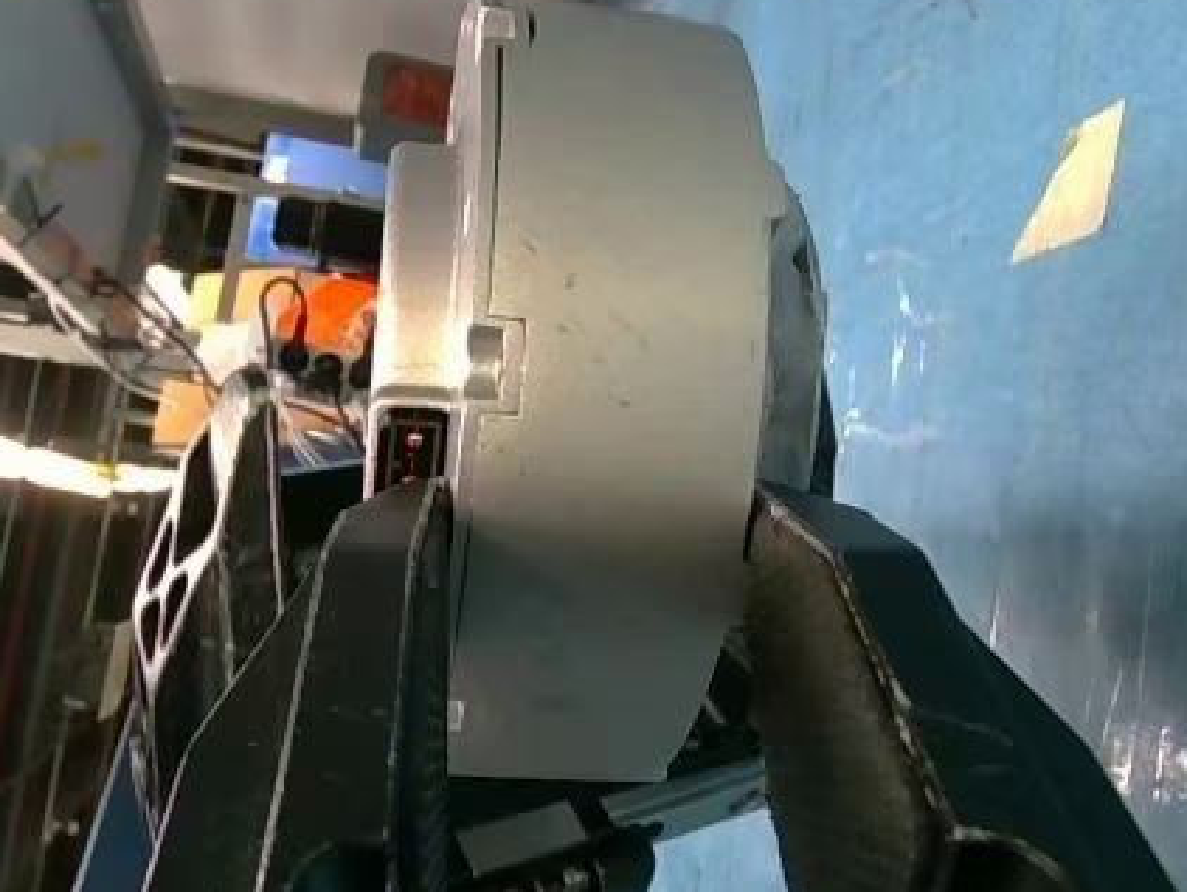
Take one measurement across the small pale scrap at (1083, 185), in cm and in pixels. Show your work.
True size ~ 3.1 cm
Opposite edges: (1051, 251), (1124, 102)
Size in pixels = sqrt((1124 - 1051)**2 + (251 - 102)**2) = 166 px
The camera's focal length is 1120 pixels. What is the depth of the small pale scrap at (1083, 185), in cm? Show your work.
Depth = focal length * true size / size in pixels = 1120 * 3.1 / 166 = 20.9 cm
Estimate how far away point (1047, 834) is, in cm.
6.0
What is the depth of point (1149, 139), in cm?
20.3
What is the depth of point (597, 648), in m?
0.10
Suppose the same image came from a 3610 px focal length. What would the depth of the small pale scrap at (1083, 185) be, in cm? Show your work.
Depth = focal length * true size / size in pixels = 3610 * 3.1 / 166 = 67.4 cm
